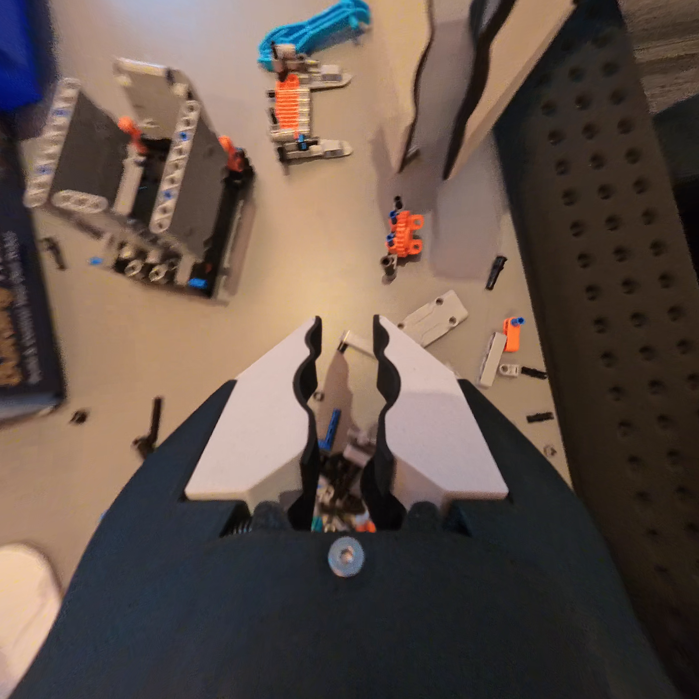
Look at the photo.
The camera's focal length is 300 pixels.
pixel 1,630 depth: 20 cm
distance camera to the black perforated board near 607,265: 19 cm
the short grey beam near 357,343 camera depth: 20 cm
the flat grey panel near 433,317 observed depth: 21 cm
